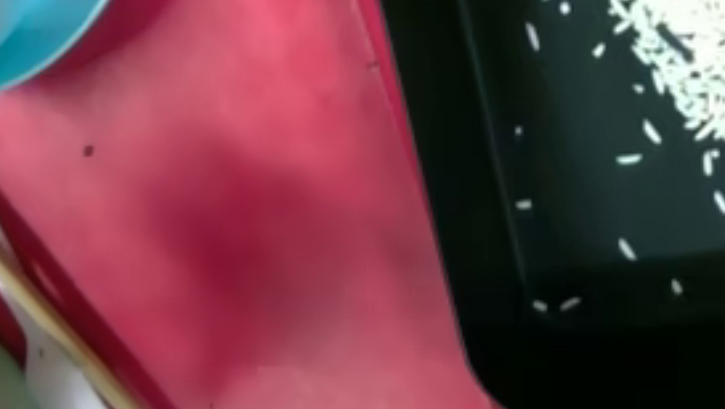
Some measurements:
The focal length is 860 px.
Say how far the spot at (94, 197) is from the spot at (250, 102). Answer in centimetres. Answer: 6.7 centimetres
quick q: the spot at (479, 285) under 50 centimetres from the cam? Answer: Yes
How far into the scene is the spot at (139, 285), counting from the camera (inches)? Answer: 11.5 inches
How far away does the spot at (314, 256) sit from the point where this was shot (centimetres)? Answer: 26.8 centimetres
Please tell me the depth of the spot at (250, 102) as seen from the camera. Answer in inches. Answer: 10.1 inches
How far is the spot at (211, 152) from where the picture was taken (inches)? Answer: 10.5 inches
